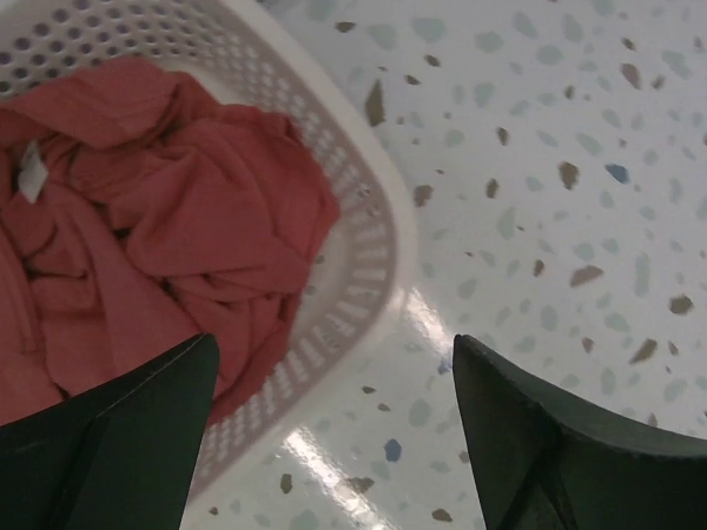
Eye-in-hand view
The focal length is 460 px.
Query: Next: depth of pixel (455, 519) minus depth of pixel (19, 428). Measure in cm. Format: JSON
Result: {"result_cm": 24.1}
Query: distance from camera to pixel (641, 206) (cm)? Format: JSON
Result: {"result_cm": 33.2}
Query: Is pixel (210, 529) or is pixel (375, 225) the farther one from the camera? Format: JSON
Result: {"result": "pixel (210, 529)"}
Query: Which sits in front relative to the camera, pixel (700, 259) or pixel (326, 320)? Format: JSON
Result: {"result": "pixel (326, 320)"}
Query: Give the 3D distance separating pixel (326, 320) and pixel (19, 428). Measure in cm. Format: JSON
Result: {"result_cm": 21.4}
